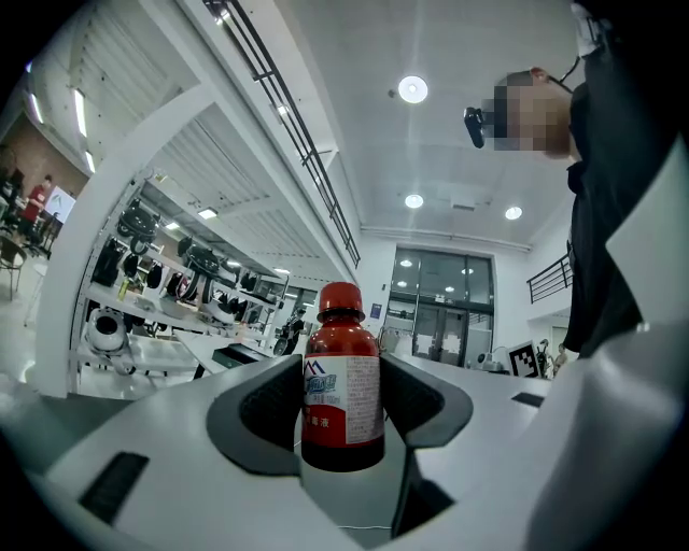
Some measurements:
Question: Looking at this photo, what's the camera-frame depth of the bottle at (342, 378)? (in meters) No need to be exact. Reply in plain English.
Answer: The camera is separated from the bottle at (342, 378) by 0.08 meters.

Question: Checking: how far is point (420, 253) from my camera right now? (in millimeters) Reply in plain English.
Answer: Point (420, 253) has a depth from the camera of 5623 millimeters.

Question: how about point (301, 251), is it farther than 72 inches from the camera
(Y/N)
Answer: Y

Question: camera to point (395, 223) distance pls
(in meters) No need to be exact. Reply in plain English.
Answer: The range from the camera to point (395, 223) is 5.48 meters.

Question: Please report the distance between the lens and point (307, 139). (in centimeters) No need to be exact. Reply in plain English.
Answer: The depth of point (307, 139) is 217 centimeters.

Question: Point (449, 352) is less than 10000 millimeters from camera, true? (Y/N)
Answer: Y

